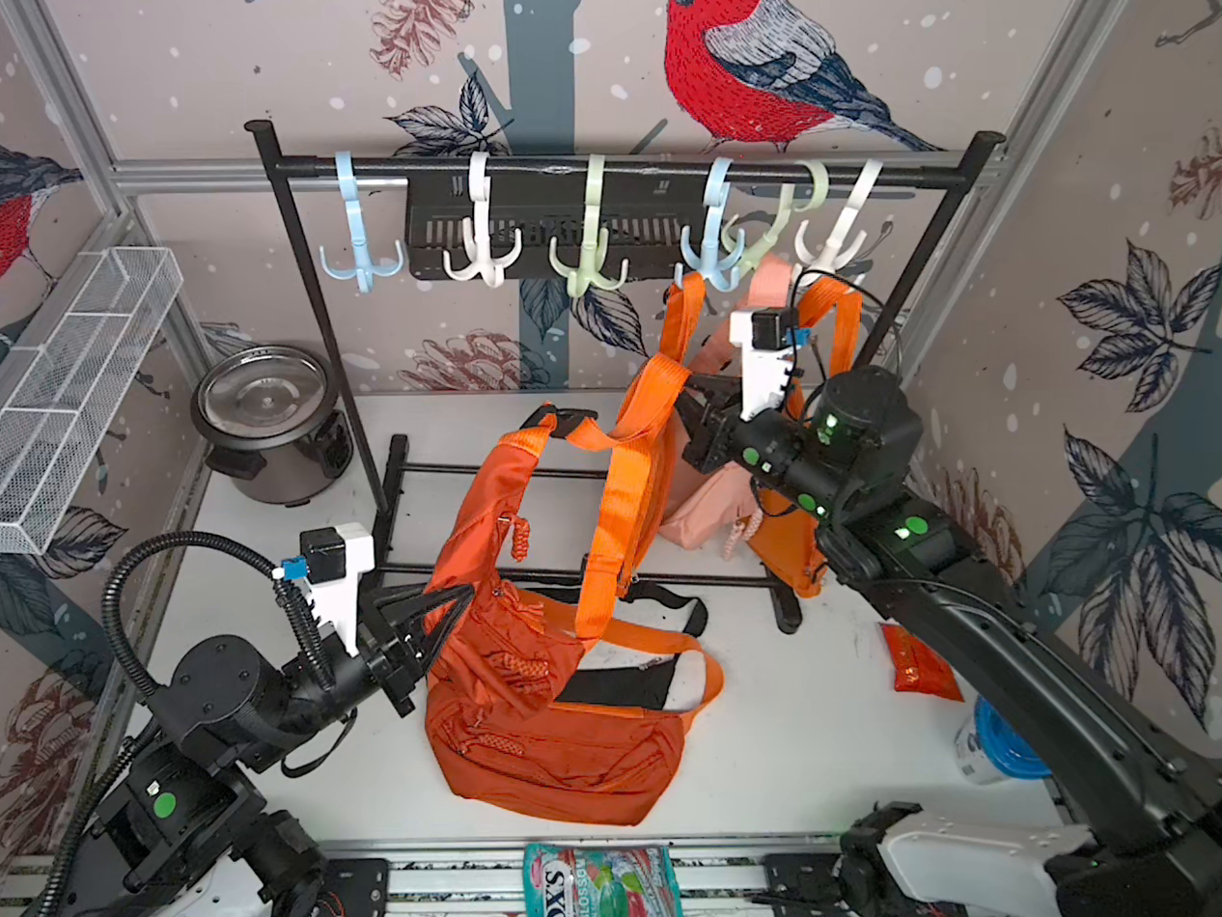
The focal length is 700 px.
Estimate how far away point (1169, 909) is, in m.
0.384
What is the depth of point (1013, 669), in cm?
45.5
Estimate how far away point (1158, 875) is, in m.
0.380
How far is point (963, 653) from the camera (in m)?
0.474
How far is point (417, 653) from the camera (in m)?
0.548
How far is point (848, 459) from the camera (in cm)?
51.8
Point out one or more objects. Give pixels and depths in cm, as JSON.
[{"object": "steel rice cooker", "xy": [271, 421], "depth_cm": 98.4}, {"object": "black clothes rack", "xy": [901, 158], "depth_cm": 93.6}]
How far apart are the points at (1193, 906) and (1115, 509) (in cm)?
52.2
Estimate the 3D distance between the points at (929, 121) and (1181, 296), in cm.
38.1
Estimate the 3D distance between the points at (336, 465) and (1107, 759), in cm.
90.4
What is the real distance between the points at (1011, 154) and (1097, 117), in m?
0.124
